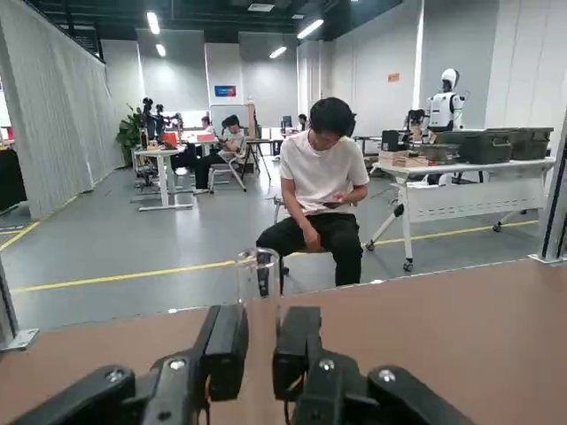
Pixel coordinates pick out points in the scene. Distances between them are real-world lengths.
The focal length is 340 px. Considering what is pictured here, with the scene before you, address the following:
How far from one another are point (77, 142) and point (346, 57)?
5.102 metres

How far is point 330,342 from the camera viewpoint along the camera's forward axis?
53.6cm

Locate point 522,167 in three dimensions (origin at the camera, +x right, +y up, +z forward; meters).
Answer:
(1.782, 0.366, 2.564)

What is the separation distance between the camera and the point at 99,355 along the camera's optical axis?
0.516 meters

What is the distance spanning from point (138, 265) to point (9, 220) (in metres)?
2.431

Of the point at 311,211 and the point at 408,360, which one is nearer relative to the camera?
the point at 408,360

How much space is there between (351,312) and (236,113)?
6069 mm

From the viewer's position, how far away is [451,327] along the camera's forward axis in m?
0.567

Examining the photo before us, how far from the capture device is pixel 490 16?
4.103m

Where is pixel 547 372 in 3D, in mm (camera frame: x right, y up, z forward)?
(357, -213, 464)

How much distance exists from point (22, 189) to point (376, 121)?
18.636ft

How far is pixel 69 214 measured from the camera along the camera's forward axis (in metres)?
4.192

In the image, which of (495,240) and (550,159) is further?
(495,240)

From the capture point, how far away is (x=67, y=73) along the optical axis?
4.904 metres

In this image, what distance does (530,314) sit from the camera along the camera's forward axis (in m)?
0.596

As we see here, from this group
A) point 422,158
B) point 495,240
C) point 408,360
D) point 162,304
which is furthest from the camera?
point 495,240

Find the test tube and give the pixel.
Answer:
(257, 293)

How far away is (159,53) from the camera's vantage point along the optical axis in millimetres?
6202
